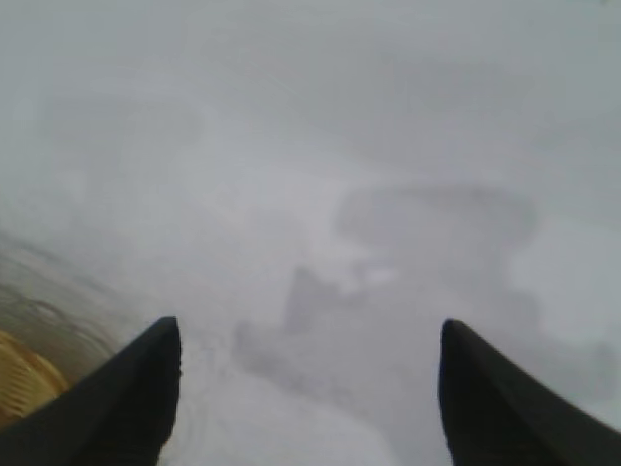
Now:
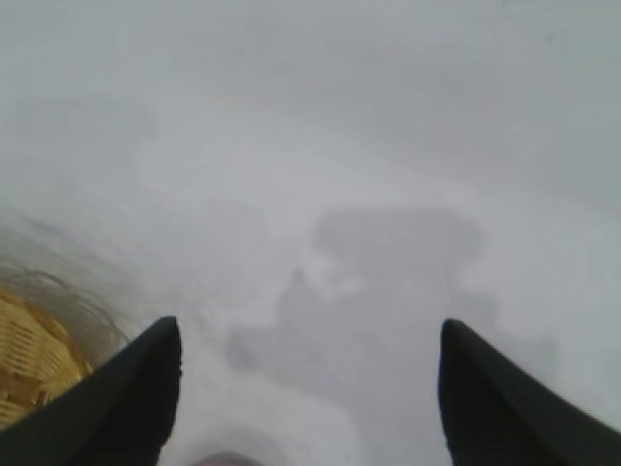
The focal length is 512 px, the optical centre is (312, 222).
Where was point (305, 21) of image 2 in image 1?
[313, 6]
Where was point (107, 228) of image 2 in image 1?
[105, 251]
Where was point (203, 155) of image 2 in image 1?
[205, 165]
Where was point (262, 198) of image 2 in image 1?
[272, 210]
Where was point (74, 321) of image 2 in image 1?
[74, 354]
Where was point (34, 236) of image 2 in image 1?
[29, 261]
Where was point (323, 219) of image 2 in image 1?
[340, 232]
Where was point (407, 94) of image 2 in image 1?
[432, 82]
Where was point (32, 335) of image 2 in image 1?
[27, 372]
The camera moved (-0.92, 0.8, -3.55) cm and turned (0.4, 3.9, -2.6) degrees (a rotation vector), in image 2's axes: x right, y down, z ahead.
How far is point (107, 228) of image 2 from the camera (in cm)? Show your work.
In image 1: (105, 251)
Lens distortion: small
With the camera's turn undone = (105, 251) rotated by (-0.4, -3.9, 2.6) degrees = (62, 245)
Shift in x = 62 − 107 = -45 px
Pixels from centre = 62 − 312 = -250 px
Depth = (focal length × move right − pixels from centre × move ahead) / shift = (512 × (-0.92) − (-250) × (-3.55)) / (-45) = (-471.04 − 887.5) / (-45) = -1358.54 / (-45) = 30.2 cm
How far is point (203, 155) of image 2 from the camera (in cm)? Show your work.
In image 1: (205, 165)
Lens distortion: small
With the camera's turn undone = (205, 165) rotated by (-0.4, -3.9, 2.6) degrees = (171, 162)
Shift in x = 171 − 203 = -32 px
Pixels from centre = 171 − 312 = -141 px
Depth = (focal length × move right − pixels from centre × move ahead) / shift = (512 × (-0.92) − (-141) × (-3.55)) / (-32) = (-471.04 − 500.55) / (-32) = -971.59 / (-32) = 30.4 cm
